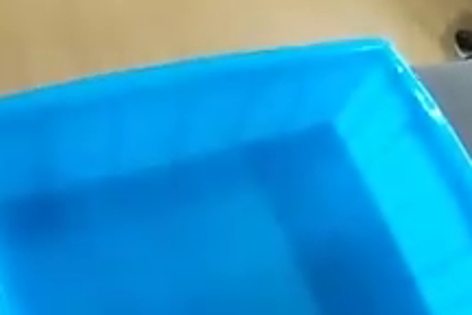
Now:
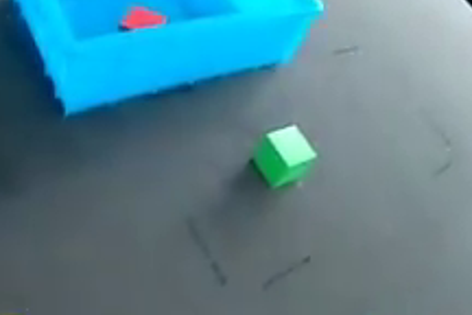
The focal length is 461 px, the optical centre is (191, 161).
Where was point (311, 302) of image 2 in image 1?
out of view
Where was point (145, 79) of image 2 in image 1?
out of view
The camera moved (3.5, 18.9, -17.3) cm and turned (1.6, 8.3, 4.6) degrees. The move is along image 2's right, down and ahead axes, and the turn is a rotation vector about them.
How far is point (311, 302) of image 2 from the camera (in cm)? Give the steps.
In image 1: out of view, so can't triangulate
Depth by eye ≈ 28.9 cm
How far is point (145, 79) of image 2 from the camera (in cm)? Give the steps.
In image 1: out of view, so can't triangulate
Depth by eye ≈ 33.1 cm
